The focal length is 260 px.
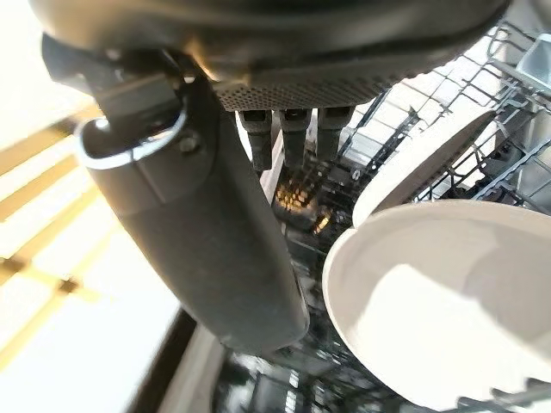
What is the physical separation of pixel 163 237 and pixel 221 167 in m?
0.020

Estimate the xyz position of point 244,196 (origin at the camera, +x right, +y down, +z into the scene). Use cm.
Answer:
(-0.7, -0.4, 6.0)

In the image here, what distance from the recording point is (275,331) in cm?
8.6

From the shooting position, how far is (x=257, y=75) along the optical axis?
0.052 metres

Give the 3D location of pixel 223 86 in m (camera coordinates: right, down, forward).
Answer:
(-0.012, -0.031, 0.062)

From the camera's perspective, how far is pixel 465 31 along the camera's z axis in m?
0.043

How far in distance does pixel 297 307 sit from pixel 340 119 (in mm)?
94

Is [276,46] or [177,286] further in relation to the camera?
[177,286]

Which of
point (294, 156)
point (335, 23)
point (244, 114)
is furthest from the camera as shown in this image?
point (294, 156)

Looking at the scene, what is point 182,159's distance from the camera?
4.8 centimetres

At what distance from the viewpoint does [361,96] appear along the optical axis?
67 millimetres

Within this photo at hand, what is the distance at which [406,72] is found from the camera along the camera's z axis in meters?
0.052

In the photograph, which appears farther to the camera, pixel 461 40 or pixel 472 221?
pixel 472 221

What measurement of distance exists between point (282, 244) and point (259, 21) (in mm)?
55

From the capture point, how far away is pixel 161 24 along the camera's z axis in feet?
0.129

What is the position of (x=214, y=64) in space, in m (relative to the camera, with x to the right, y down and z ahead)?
(-0.011, -0.028, 0.049)

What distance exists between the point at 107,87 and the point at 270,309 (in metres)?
0.067

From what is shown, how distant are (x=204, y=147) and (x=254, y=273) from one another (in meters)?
0.035

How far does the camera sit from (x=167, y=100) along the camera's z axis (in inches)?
1.85

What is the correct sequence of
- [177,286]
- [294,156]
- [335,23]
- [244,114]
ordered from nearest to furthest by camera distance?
1. [335,23]
2. [177,286]
3. [244,114]
4. [294,156]

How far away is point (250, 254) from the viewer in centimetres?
6.6

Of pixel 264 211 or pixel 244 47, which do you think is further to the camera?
pixel 264 211

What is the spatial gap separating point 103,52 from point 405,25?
0.049 metres
